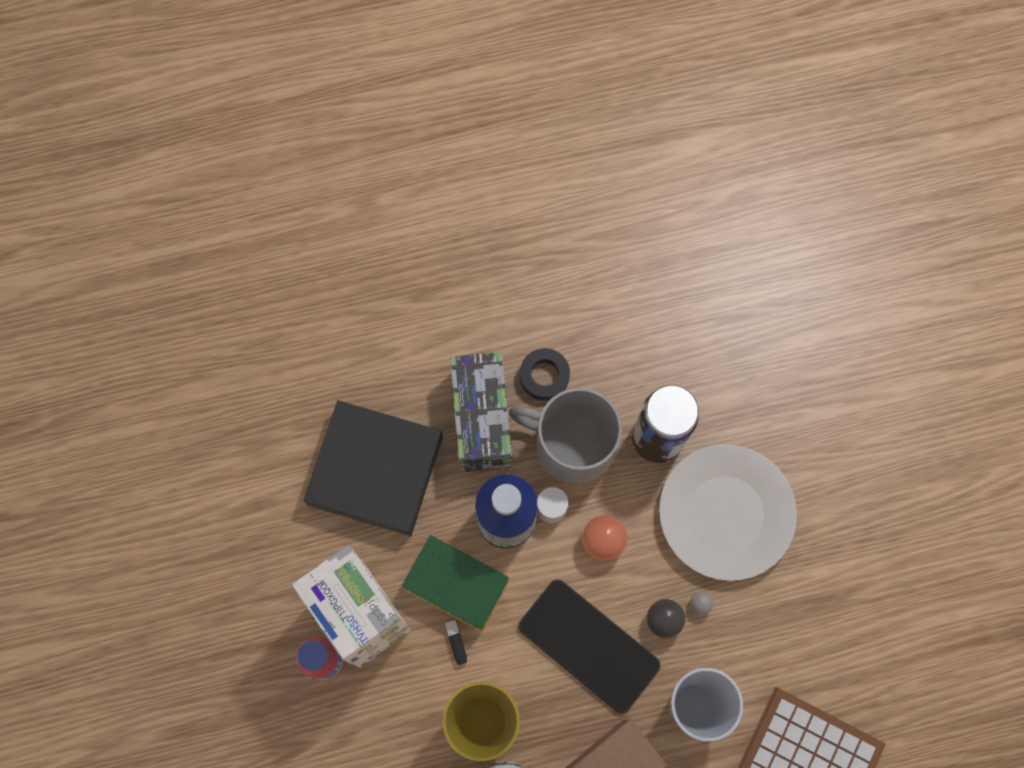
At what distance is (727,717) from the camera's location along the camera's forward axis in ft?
4.576

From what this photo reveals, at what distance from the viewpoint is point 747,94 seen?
164.7cm

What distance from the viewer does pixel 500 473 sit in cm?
152.6

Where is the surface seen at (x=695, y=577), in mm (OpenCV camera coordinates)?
(206, 217, 1497)

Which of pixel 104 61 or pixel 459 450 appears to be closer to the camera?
pixel 459 450

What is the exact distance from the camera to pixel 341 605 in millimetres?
1321

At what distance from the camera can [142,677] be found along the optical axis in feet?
4.809

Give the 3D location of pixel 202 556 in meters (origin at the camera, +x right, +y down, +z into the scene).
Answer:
(-0.348, 0.194, 1.499)

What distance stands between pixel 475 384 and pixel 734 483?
1.042 ft

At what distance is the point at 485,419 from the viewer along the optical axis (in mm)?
1470

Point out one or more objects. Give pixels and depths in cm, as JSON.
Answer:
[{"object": "cup", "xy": [707, 704], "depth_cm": 145.9}]

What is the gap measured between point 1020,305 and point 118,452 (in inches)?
42.07

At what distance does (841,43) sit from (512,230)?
481 millimetres

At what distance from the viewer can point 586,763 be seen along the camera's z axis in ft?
4.438

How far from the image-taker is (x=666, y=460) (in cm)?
151.3

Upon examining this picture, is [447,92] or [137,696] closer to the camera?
[137,696]

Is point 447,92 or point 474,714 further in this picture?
point 447,92

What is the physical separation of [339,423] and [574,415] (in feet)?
0.883
